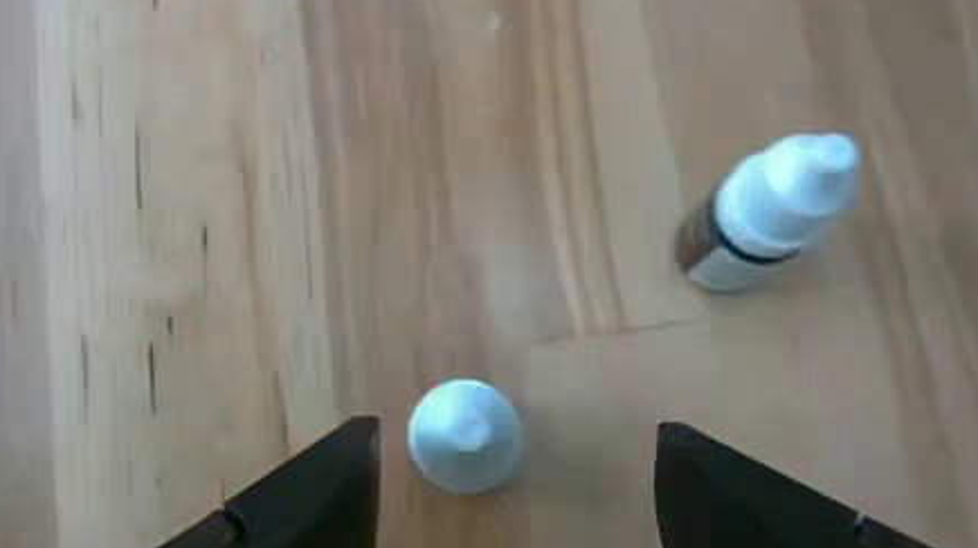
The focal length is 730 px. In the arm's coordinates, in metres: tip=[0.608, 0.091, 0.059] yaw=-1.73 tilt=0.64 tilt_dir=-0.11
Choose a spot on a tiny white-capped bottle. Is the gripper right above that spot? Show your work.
Tiny white-capped bottle: at (464, 436)
Going straight down, the gripper lands at: (522, 479)
Offset right in the picture ≈ -0.010 m
Offset up in the picture ≈ 0.001 m
Picture right, in the arm's axes = (cos(yaw), sin(yaw)) = (cos(-1.73), sin(-1.73)) = (-0.159, -0.987)
Picture up, in the arm's axes = (-sin(yaw), cos(yaw)) = (0.987, -0.159)
Move = offset right × picture right + offset up × picture up = -0.010 × (-0.159, -0.987) + 0.001 × (0.987, -0.159) = (0.003, 0.010) m
Goal = tip + move = (0.608, 0.091) + (0.003, 0.010) = (0.611, 0.101) m
Distance to move = √(0.003² + 0.010²) = 0.010 m
Lined up (within 0.02 m)? 0.010 < 0.02, so yes
